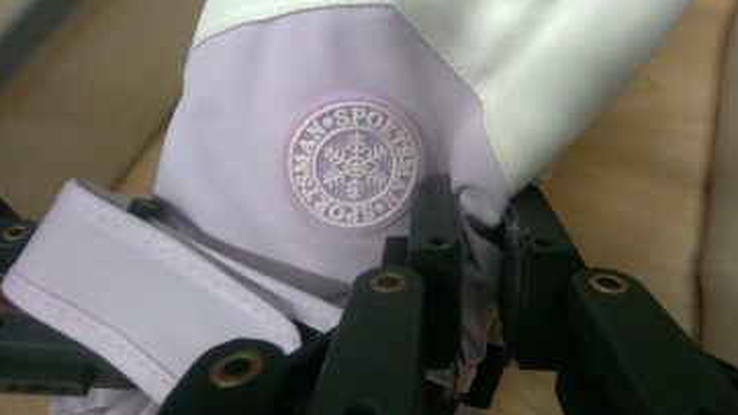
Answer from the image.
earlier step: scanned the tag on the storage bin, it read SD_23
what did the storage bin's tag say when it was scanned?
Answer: the bin's tag read SD_23.
I'm about to grab the round snowflake badge at <350, 166>. How wide is it? A rough figure will do.
Answer: around 28mm
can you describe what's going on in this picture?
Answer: a dark gripper is in front of a pale lilac and off-white fabric item that looks like a glove, with a stitched strap off to the left. the fabric has a round raised logo on it, and there's a light wood-coloured surface behind.
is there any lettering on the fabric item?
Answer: yes, around the logo
